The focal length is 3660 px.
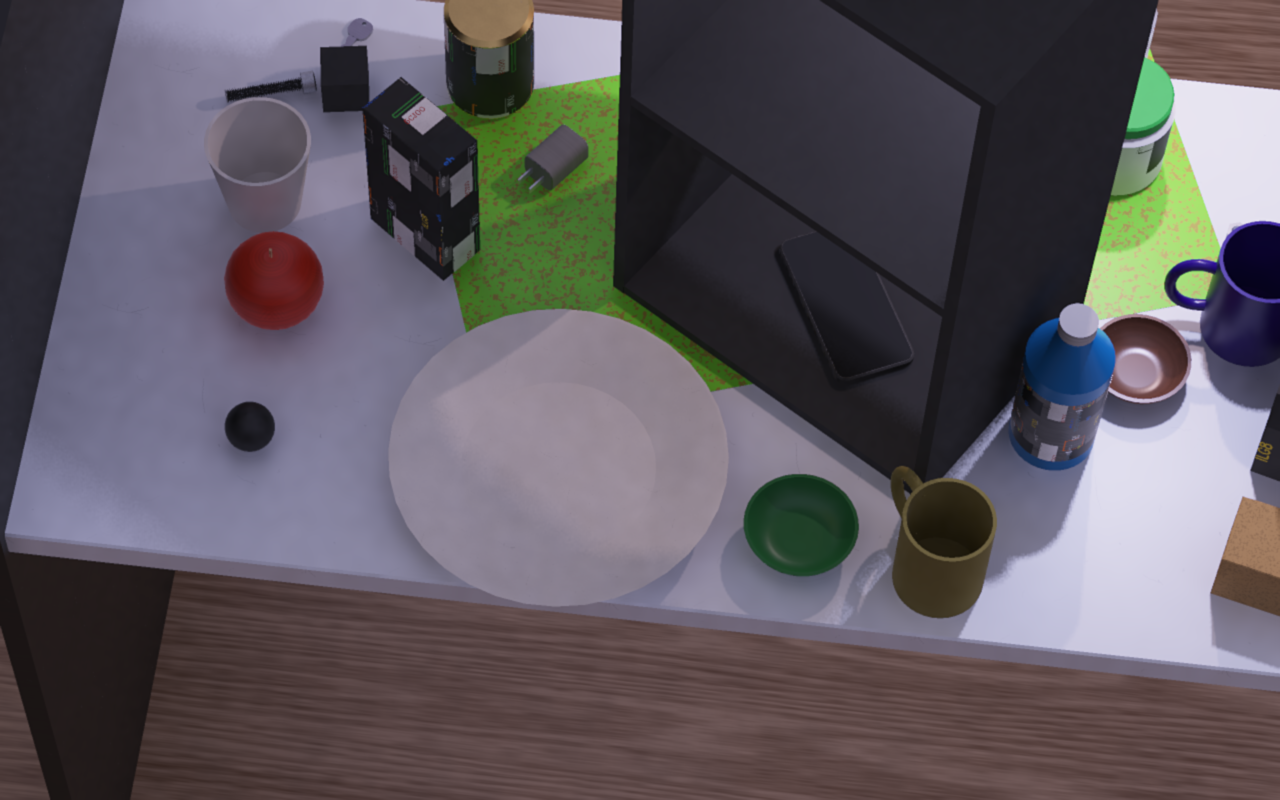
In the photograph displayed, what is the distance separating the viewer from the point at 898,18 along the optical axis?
8.031ft

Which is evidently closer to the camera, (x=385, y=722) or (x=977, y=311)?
(x=977, y=311)

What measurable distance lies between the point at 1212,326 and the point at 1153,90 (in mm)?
200

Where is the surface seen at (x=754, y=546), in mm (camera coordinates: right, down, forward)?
(89, 114, 2847)

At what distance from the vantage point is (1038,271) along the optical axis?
9.079ft

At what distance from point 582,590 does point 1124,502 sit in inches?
17.26

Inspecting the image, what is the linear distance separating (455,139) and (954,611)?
53.4 cm

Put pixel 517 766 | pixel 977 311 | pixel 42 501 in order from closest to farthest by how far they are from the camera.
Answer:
pixel 977 311, pixel 42 501, pixel 517 766

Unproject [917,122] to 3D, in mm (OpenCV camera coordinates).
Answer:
(207, -207, 2732)

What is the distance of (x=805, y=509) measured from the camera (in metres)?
2.88

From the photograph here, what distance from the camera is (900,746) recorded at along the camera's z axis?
3645 mm

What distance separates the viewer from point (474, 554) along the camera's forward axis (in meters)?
2.84

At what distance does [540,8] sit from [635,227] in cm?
121.5

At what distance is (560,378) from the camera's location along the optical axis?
293.4 cm

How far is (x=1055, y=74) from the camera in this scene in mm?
2487

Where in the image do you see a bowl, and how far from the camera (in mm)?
(1147,358), 2957 mm

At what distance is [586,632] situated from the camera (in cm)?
370.0

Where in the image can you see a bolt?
(275, 87)

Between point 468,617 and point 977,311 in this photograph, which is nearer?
point 977,311
